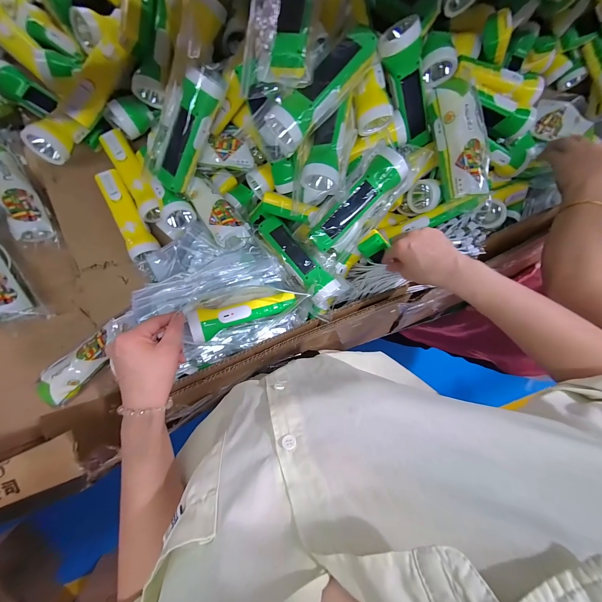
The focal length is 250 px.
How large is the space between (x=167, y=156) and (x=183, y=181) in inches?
1.49

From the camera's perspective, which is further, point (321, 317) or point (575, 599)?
point (321, 317)

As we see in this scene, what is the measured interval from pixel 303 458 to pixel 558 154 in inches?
24.12

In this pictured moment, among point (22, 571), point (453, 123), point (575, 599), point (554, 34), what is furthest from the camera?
point (22, 571)

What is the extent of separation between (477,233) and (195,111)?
1.586ft

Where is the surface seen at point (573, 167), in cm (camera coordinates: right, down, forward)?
(43.4, -21.3, 40.5)

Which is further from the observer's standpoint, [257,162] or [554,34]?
[554,34]

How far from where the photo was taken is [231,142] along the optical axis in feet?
1.332

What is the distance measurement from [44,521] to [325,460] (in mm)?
1554

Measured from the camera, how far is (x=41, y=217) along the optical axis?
435 millimetres

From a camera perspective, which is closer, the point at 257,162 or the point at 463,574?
the point at 463,574

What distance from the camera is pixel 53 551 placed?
104.0 centimetres

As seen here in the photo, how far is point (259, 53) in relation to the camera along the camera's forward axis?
0.303m

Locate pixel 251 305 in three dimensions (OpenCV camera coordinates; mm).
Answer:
(-76, 7, 391)

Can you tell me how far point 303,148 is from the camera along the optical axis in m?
0.364

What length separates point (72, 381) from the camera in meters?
0.434

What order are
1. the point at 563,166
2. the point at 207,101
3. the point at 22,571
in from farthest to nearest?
the point at 22,571, the point at 563,166, the point at 207,101

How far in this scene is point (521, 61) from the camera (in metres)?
0.515

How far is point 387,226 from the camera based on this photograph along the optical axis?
494 millimetres

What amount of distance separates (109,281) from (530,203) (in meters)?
0.879

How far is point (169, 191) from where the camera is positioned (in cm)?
41.7

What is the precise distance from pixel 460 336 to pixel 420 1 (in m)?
0.633

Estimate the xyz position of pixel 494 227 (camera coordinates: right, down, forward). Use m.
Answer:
(0.346, -0.133, 0.456)
